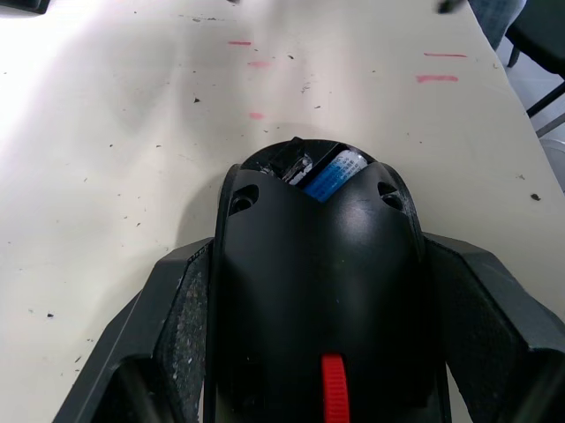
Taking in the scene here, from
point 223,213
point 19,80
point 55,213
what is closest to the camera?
point 223,213

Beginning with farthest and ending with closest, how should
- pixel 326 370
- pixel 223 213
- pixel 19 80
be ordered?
pixel 19 80 > pixel 223 213 > pixel 326 370

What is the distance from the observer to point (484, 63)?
0.594 ft

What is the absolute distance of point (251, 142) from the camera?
143 millimetres

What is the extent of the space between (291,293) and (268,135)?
0.083 m

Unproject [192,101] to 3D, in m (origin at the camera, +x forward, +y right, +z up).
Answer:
(0.154, -0.040, 0.050)

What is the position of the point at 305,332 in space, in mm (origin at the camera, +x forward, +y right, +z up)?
(76, 5, -26)

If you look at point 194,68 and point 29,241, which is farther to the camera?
point 194,68

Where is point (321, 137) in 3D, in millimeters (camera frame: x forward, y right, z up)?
(146, 16, 32)

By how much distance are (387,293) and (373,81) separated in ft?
0.394

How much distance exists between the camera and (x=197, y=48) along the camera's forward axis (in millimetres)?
175

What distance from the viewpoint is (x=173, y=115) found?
149mm

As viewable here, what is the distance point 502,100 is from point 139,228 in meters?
0.173

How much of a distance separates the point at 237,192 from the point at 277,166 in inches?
0.61

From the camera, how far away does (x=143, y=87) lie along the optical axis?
0.158 meters

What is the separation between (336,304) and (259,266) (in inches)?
0.81

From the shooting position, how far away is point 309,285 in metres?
0.082

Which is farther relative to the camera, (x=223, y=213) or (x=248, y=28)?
(x=248, y=28)

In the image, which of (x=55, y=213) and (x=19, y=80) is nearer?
(x=55, y=213)

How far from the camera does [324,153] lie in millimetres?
107

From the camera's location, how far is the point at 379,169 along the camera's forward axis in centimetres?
10.6

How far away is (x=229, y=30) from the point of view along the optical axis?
0.185 m

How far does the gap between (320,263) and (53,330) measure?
0.082 meters
